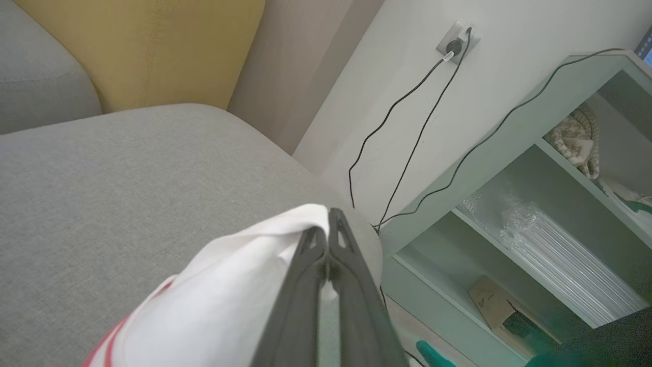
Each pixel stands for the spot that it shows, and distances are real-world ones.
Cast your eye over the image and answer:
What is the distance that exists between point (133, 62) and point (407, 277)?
3.283 feet

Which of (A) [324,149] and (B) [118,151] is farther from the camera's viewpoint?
(A) [324,149]

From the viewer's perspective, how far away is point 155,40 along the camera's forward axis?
1.458 ft

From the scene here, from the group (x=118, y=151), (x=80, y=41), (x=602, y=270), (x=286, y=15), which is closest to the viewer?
(x=118, y=151)

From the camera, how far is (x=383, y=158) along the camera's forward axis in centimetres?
100.6

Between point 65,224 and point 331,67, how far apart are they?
0.73 meters

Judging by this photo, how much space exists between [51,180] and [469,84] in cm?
100.6

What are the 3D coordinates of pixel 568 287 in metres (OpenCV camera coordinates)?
(0.715, 0.276, 0.697)

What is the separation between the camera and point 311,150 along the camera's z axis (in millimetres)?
1080

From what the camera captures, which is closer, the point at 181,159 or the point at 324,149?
the point at 181,159

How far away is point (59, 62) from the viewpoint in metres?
0.42

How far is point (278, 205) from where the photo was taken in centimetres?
42.1

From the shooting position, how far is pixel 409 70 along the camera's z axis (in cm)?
84.1

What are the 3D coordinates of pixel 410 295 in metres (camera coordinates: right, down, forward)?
(0.315, 0.376, 0.919)

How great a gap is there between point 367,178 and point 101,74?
87.6 centimetres

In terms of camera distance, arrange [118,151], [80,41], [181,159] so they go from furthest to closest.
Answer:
[80,41], [181,159], [118,151]

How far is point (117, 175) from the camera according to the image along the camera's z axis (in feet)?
0.96

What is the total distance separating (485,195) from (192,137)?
0.82m

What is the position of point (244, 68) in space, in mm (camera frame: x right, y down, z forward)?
(-230, -358, 699)

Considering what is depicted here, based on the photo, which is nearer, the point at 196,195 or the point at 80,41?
the point at 196,195

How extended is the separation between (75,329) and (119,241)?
0.08m

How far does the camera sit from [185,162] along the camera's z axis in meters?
0.37

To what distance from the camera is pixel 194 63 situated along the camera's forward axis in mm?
546
